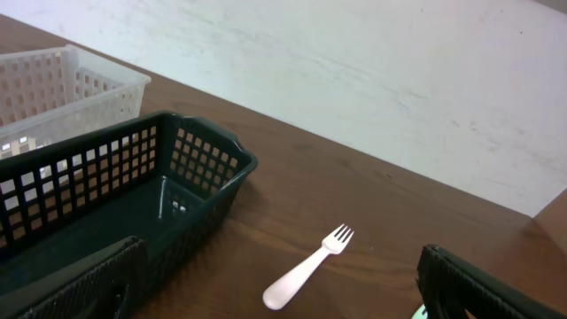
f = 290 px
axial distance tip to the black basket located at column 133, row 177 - 214 mm
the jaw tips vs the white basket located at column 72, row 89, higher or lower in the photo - Lower
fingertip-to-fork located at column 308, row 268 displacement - 30 mm to the right, then 170 mm down, then 166 mm forward
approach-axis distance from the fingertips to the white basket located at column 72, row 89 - 314 mm
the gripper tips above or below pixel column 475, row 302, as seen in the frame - Above
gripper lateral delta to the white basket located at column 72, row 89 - 284 mm to the left
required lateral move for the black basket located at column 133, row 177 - Left
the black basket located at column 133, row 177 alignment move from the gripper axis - 169 mm to the left, then 84 mm down
